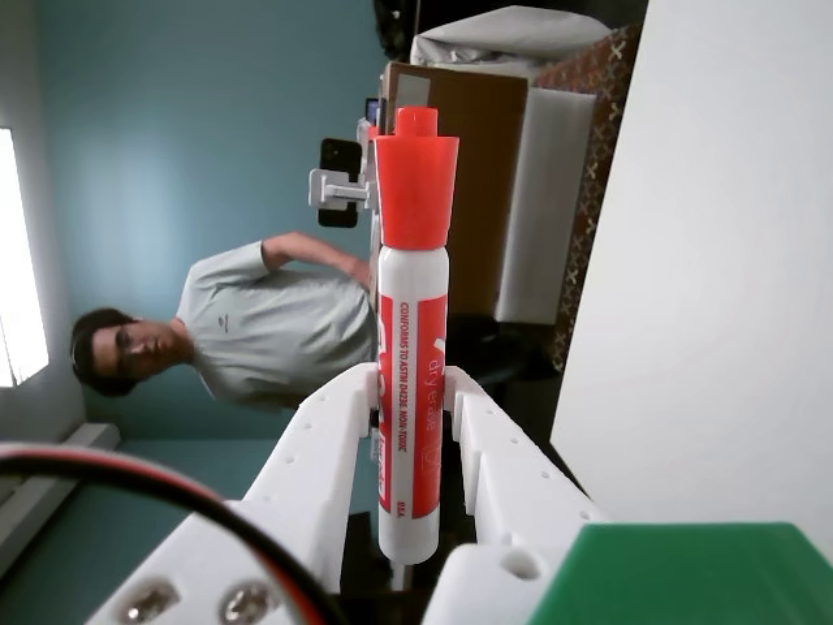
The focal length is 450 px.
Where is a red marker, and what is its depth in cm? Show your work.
Location: (410, 352)
Opposite edges: (417, 107), (417, 563)
Size in the image = 563 - 107 = 456 px
True size ~ 15.1 cm
Distance from the camera = focal length * true size / size in the image = 450 * 15.1 / 456 = 14.9 cm
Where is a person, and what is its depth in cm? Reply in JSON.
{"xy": [247, 324], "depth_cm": 124.6}
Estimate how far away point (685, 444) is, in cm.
33.8
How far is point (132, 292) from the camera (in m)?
3.386
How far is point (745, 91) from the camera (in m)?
0.294
